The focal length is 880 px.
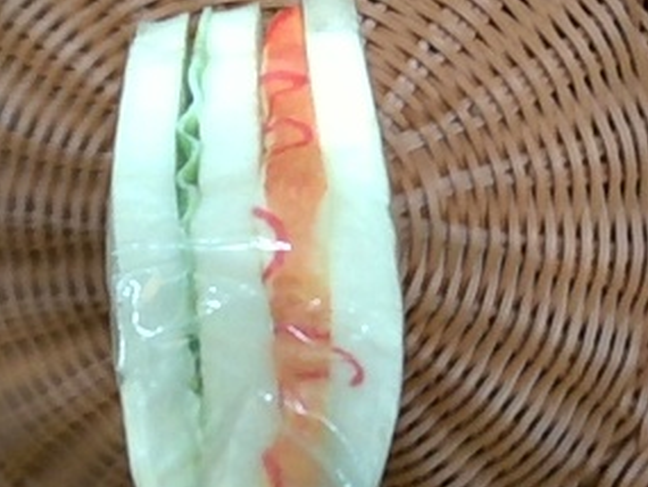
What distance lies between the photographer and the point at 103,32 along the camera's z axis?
0.750 ft

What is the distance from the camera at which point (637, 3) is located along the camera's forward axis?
22.5cm

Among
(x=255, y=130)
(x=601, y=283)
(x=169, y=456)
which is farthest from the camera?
(x=601, y=283)

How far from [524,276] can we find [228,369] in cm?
11.4

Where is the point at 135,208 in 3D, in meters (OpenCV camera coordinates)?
(-0.033, -0.006, 0.157)

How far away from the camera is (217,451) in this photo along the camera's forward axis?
0.136m

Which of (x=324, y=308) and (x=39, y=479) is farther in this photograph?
(x=39, y=479)

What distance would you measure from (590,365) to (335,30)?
4.67 inches

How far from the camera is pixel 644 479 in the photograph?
0.231 metres

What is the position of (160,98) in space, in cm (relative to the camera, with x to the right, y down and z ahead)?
(-3.2, -2.8, 17.0)

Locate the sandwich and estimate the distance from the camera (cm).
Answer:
[255,308], 14.8 cm

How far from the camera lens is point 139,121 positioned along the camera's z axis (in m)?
0.167

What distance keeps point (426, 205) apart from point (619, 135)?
0.174 ft

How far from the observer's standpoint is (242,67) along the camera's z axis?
17.2cm

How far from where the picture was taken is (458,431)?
0.244 metres

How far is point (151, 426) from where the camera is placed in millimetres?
139

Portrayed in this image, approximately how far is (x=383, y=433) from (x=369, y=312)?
0.066 feet

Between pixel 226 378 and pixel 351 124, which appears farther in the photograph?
pixel 351 124
